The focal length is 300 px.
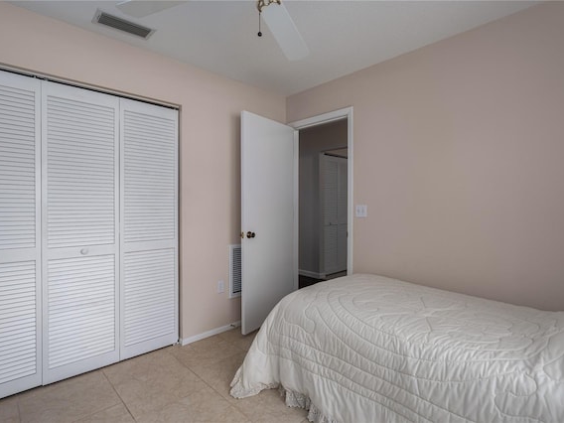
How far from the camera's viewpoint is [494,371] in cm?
106

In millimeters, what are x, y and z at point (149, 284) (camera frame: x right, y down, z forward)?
(-1071, 590, 2456)

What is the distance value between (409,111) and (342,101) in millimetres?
685

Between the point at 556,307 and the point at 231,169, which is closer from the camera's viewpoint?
the point at 556,307

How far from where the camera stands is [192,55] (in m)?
2.43

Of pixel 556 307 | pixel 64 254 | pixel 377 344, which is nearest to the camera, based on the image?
pixel 377 344

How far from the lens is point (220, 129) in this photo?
2823mm

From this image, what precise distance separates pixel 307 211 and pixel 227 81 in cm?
264

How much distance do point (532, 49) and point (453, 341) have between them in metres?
1.80

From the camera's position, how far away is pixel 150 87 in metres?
2.40

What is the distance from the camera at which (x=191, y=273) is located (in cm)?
266

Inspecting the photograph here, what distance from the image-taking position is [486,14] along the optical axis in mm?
1852

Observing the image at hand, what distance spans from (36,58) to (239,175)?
165 cm

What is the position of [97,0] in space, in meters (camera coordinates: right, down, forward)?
(-1.08, -1.24, 1.79)

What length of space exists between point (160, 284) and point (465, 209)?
241cm

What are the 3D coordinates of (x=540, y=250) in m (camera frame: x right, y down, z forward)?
(1.55, 0.23, 1.75)

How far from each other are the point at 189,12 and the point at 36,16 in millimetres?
964

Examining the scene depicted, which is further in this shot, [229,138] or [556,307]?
[229,138]

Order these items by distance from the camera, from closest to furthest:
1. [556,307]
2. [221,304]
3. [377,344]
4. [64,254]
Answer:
[377,344] → [556,307] → [64,254] → [221,304]

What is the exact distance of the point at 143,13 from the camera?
1347 mm

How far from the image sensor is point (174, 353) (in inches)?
95.9

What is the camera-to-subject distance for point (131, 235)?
2.36 meters
